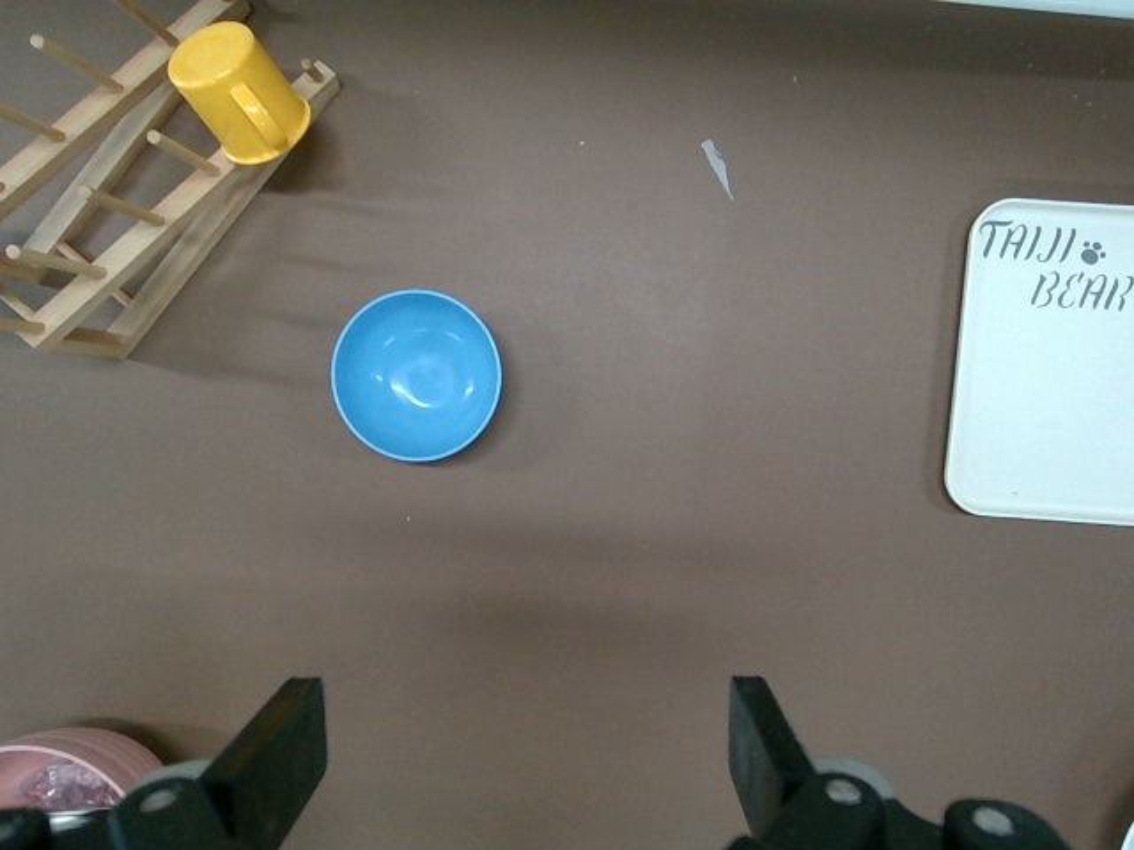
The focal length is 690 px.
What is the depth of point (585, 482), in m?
0.592
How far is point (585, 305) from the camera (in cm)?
58.4
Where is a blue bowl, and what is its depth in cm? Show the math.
Pixel: (415, 367)
Edge pixels: (416, 291), (416, 461)
Span in pixels = 461 - 291 = 170 px
Real span: about 13.6 cm
Depth = focal length * real span / span in pixels = 690 * 13.6 / 170 = 55.2 cm
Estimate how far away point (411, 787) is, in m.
0.610
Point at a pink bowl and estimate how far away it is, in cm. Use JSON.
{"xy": [116, 757], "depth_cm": 55.3}
